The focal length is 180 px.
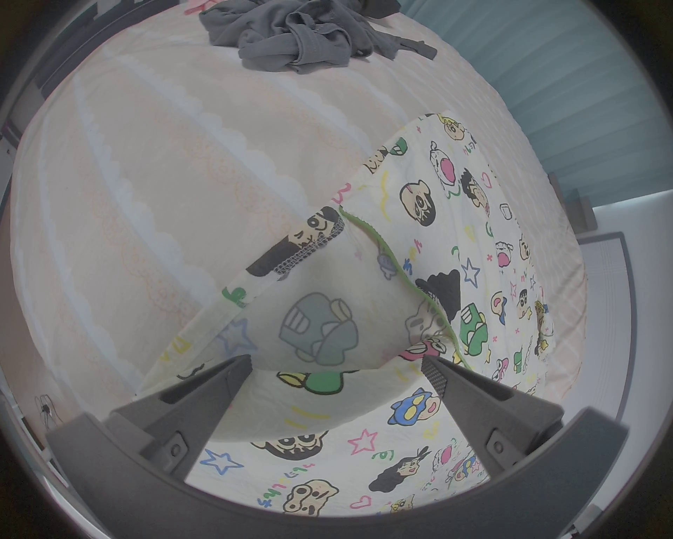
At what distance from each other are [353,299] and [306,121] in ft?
0.439

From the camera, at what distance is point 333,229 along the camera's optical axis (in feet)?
0.346

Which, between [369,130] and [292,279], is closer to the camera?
[292,279]

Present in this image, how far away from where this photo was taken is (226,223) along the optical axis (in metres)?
0.091

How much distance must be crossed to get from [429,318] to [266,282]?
0.383 ft

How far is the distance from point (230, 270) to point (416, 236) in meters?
0.125

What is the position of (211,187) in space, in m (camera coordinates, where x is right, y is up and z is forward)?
(-0.074, 0.049, 0.089)

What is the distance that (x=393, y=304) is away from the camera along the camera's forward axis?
0.117m

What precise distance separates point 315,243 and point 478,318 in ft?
0.552

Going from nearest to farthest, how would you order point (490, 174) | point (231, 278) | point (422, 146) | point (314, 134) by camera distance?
1. point (231, 278)
2. point (314, 134)
3. point (422, 146)
4. point (490, 174)

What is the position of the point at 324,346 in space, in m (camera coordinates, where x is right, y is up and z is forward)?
(-0.007, -0.045, 0.101)

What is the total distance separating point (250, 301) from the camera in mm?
90

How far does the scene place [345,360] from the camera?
10.4 centimetres

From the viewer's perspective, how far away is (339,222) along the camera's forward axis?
10.7 centimetres

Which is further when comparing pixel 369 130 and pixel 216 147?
pixel 369 130

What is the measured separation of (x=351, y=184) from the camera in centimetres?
11.6

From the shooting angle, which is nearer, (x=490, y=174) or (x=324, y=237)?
(x=324, y=237)

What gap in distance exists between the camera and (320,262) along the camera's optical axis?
10.4 cm

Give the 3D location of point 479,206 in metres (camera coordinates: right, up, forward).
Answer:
(0.163, 0.072, 0.165)

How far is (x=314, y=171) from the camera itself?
11.0 centimetres

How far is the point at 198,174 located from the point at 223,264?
0.060 metres

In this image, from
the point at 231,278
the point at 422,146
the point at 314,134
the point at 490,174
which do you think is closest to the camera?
the point at 231,278

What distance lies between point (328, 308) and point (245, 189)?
3.42 inches
